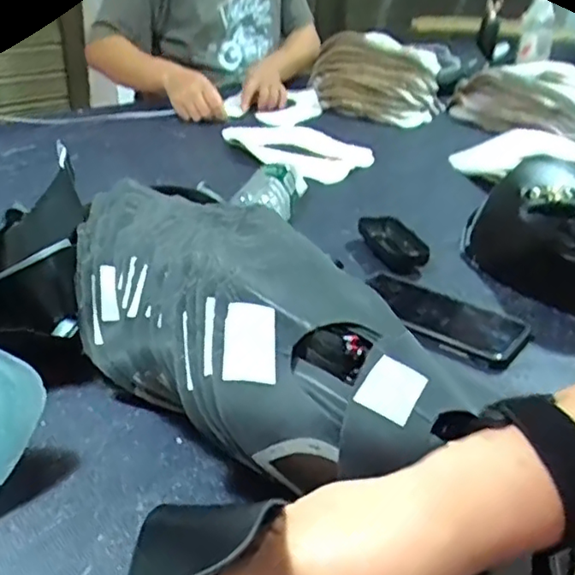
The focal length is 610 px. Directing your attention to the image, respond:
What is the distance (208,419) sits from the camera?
1.164ft

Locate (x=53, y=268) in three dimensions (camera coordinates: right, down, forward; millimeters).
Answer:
(-171, -14, 450)

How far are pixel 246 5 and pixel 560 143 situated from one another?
32.07 inches

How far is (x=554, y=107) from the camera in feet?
3.598

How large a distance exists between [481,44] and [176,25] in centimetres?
86.8

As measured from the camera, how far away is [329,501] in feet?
0.873

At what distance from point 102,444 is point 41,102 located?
2.310 meters

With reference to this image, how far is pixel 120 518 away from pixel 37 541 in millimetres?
46

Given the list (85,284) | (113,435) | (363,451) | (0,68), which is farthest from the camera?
(0,68)

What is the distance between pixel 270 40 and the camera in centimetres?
146.8

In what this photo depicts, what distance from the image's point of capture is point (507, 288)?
63.9 centimetres

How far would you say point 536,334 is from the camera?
0.561 m

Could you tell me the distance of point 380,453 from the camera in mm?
333

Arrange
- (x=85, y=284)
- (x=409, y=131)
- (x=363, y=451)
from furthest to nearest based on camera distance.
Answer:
(x=409, y=131) → (x=85, y=284) → (x=363, y=451)

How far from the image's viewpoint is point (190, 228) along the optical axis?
487mm

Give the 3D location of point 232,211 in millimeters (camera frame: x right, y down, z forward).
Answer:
(-46, -63, 507)

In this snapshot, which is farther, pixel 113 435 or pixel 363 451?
pixel 113 435

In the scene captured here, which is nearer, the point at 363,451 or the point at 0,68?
the point at 363,451

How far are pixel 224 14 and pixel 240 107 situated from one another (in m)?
0.267

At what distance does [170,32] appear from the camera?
1.352m

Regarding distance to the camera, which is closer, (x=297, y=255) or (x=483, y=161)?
(x=297, y=255)

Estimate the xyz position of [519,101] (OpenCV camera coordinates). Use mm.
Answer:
(434, -348, 1147)

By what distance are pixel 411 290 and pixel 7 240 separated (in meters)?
0.366
